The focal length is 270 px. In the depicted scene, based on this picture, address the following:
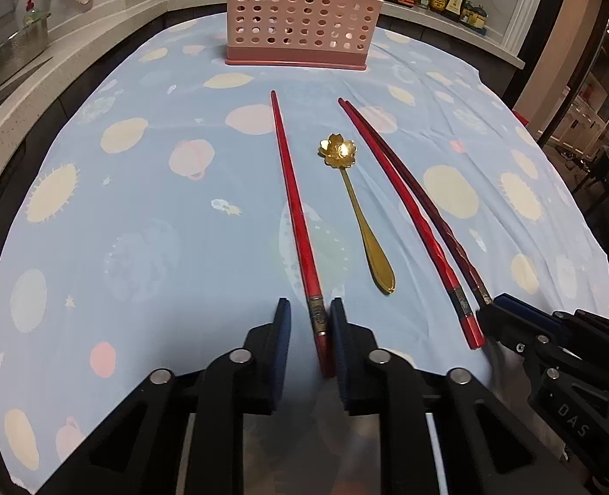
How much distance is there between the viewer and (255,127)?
0.638 feet

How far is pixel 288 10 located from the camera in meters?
0.208

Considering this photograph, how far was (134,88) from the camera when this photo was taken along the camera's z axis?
22.1 cm

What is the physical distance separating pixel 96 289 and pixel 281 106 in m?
0.204

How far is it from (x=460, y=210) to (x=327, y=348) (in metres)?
0.144

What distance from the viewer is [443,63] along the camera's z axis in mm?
387

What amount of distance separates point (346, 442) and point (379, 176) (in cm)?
16.8

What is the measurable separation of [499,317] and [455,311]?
2.8 centimetres

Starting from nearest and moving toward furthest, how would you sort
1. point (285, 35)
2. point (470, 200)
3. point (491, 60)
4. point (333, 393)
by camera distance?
point (333, 393) → point (470, 200) → point (285, 35) → point (491, 60)

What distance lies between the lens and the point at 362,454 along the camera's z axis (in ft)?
0.310

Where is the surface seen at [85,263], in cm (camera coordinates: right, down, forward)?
(-13.6, 1.1, 12.4)

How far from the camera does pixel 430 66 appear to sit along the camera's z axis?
35.3 centimetres

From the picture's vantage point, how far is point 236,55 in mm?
254

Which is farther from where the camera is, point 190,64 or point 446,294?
point 190,64

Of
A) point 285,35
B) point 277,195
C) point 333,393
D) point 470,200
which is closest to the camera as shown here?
point 333,393

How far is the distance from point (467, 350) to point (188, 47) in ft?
1.550

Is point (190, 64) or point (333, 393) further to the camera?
point (190, 64)

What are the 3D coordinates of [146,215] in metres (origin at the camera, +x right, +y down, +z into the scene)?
(-0.099, -0.019, 0.145)

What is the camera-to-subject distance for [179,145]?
177 mm

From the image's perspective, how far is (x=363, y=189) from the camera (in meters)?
0.174

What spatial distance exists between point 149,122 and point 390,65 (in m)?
0.334

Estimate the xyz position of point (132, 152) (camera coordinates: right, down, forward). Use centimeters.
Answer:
(-13.9, -7.4, 17.1)
